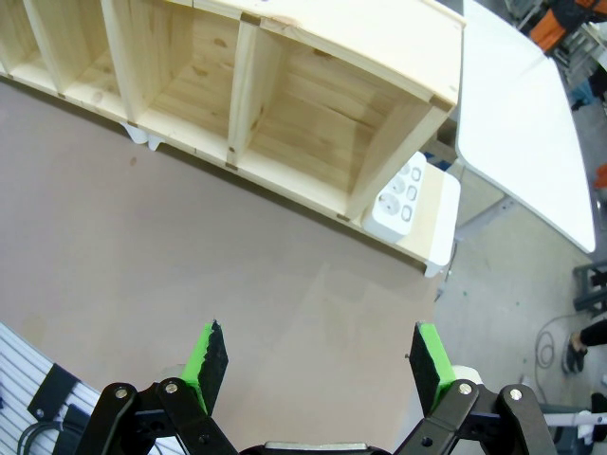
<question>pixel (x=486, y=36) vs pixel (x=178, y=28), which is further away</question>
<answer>Pixel (x=486, y=36).</answer>
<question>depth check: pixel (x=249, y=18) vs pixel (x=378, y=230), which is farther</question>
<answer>That would be pixel (x=378, y=230).</answer>
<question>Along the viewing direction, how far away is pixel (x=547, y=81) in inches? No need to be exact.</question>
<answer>The depth is 45 inches.</answer>
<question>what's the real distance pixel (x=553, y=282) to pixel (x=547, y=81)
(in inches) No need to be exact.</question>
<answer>Around 56 inches.</answer>
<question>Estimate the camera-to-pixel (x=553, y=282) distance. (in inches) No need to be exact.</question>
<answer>The camera is 75 inches from pixel (x=553, y=282).</answer>
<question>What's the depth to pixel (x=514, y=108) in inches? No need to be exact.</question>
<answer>Somewhere near 37 inches.</answer>
